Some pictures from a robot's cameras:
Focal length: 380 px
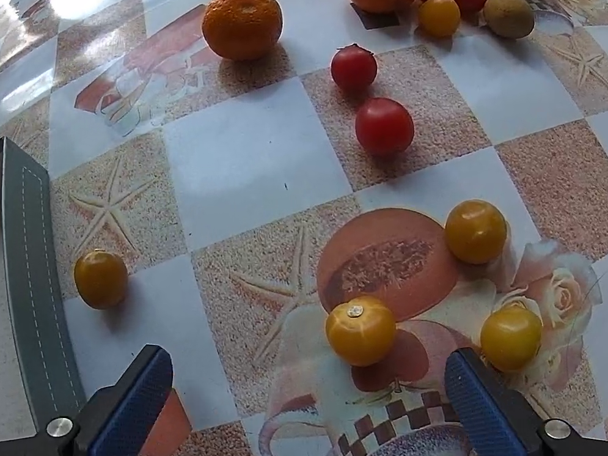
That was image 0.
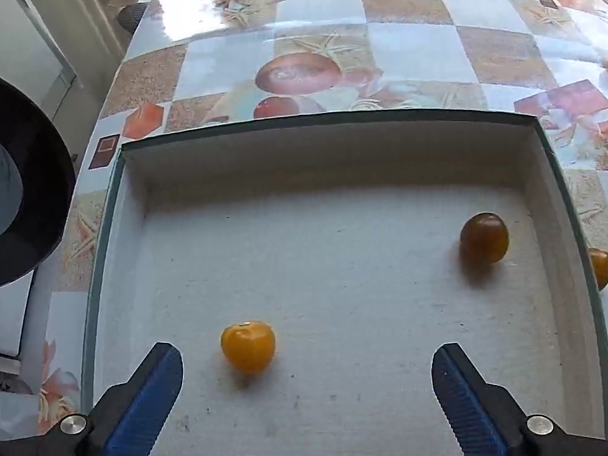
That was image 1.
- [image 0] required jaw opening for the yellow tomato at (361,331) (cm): 2
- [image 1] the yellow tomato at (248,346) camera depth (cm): 14
